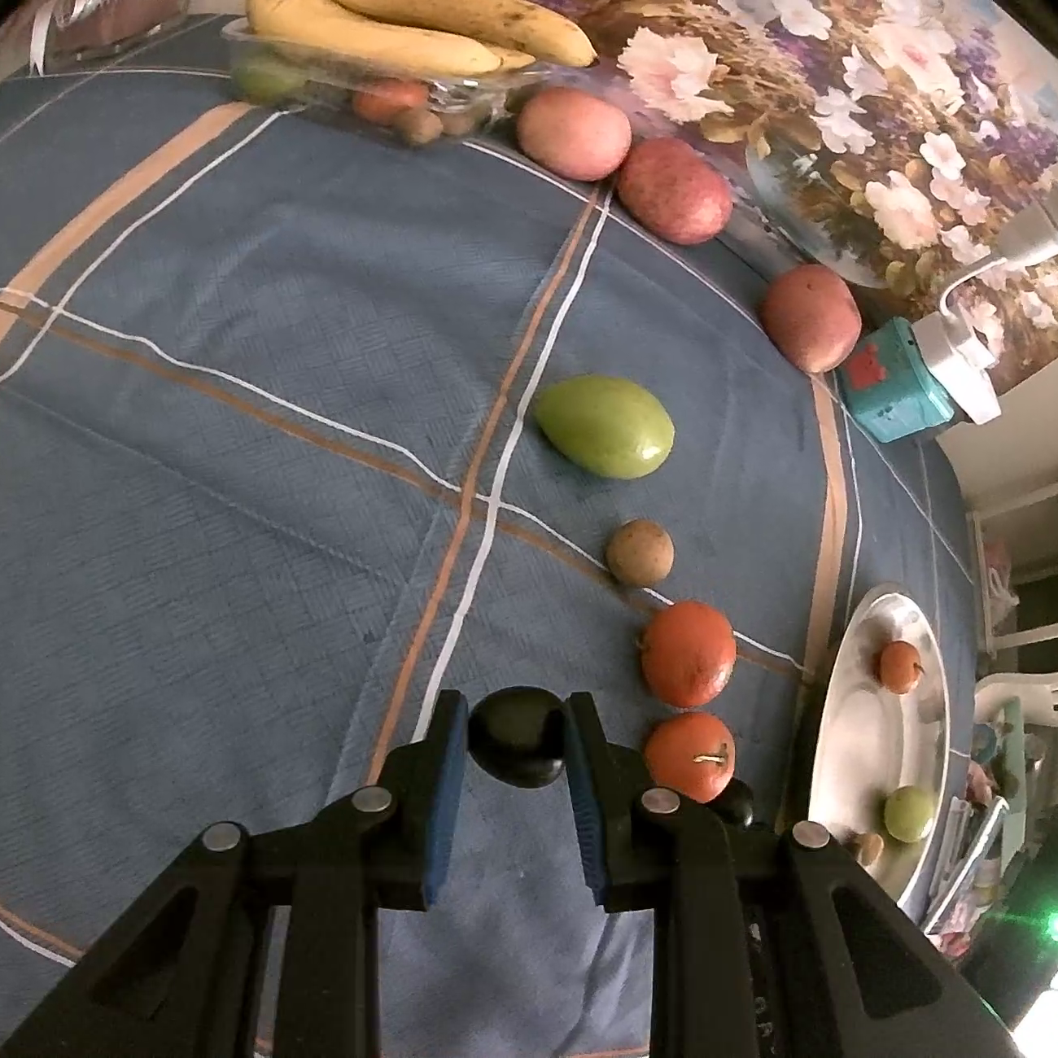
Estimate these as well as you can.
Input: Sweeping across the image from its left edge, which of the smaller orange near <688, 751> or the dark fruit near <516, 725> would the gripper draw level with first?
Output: the dark fruit
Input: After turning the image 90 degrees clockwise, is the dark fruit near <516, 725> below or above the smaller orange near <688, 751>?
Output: above
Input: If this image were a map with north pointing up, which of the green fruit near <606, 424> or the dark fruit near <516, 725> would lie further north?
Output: the green fruit
